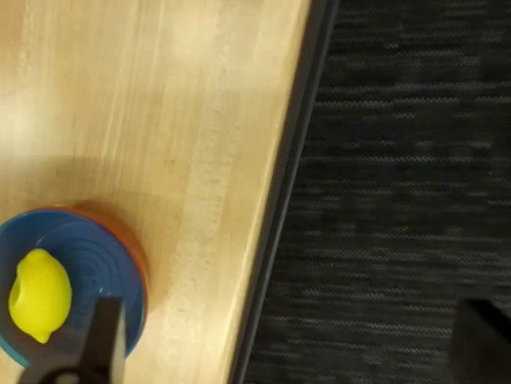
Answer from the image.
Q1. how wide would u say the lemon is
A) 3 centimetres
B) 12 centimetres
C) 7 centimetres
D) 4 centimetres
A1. D) 4 centimetres

